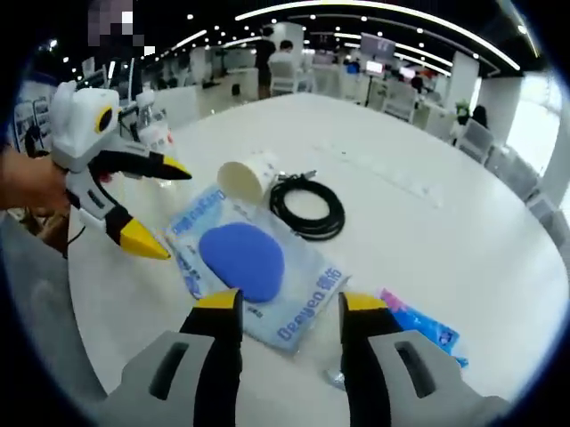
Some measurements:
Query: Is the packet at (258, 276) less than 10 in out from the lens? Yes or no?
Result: yes
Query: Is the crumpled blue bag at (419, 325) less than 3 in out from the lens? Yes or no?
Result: no
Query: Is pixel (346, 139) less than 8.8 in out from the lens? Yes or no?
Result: no
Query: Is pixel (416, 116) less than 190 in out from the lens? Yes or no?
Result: yes
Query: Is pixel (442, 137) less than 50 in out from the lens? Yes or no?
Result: no
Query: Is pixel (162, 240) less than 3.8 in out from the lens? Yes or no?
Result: no
